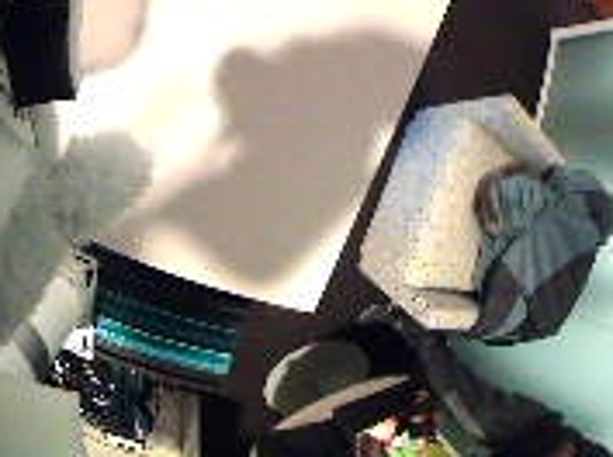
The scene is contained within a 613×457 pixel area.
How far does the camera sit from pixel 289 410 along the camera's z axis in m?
1.40

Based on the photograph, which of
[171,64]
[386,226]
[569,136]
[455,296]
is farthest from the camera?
[569,136]

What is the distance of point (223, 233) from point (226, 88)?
17.7 cm

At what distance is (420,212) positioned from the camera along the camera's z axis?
85.5 centimetres

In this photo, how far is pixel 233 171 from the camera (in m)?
0.31

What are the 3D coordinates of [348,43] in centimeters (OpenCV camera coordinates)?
(4.9, -25.2, 29.6)

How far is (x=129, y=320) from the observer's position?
35.7 centimetres

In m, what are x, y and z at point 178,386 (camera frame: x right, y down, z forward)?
(-0.616, 0.734, 1.061)

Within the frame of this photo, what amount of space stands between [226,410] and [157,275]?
1.39 meters

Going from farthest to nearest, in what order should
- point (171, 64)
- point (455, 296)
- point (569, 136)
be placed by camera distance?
point (569, 136) > point (455, 296) > point (171, 64)

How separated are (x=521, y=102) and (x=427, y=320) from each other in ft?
5.93

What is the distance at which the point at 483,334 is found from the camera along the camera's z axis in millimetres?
786

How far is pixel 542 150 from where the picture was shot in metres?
0.71

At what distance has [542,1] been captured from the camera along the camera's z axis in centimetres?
117.8

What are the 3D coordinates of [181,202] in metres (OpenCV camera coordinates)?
(-0.152, -0.029, 0.302)

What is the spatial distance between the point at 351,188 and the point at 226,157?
0.17 meters

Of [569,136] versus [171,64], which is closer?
[171,64]

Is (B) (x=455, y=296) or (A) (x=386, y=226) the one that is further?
(A) (x=386, y=226)

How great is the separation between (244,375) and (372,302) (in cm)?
80.4

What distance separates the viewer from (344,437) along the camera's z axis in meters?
0.75

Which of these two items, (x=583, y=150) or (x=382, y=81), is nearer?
(x=382, y=81)

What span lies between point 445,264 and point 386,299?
2.001 feet

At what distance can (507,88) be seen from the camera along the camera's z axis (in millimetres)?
1279
